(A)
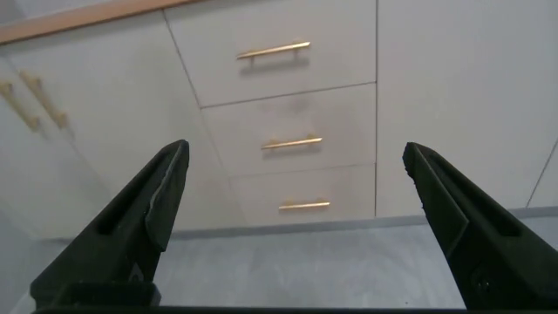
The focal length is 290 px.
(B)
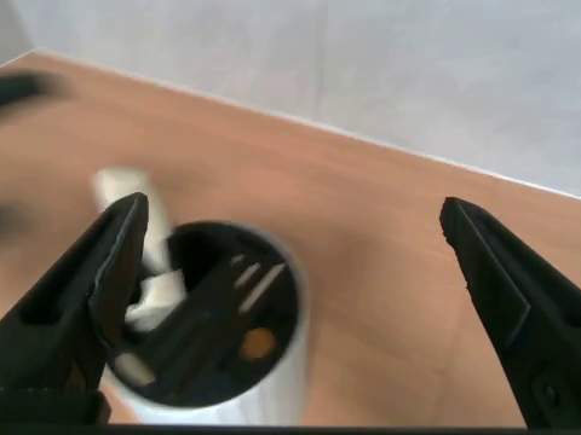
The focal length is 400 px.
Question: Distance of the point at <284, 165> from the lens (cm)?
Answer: 69.3

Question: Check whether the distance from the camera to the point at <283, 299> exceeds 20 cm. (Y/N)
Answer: Y

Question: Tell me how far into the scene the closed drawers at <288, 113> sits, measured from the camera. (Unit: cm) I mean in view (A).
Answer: 70.7

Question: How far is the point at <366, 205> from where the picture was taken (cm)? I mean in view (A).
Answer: 90.0

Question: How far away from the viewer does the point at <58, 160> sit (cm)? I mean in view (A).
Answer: 84.2

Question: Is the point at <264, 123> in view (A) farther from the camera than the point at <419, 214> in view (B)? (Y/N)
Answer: Y

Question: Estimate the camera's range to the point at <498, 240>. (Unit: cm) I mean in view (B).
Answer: 10.2

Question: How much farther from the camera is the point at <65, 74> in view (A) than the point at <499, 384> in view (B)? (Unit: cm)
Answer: 22.4

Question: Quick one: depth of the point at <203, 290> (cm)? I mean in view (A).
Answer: 91.5

